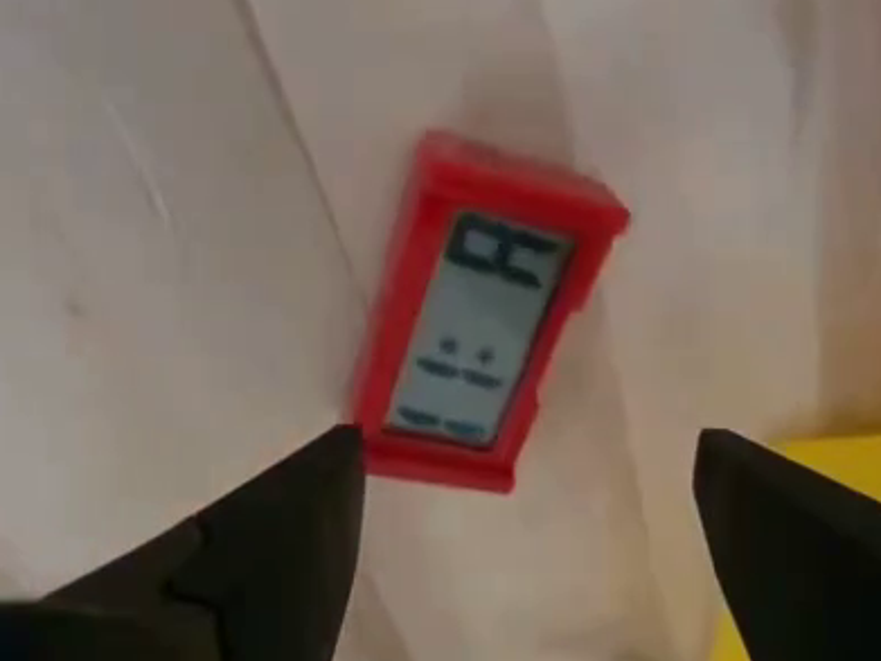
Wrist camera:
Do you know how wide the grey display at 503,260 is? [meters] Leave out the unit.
0.021
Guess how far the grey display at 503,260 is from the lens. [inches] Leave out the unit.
4.9
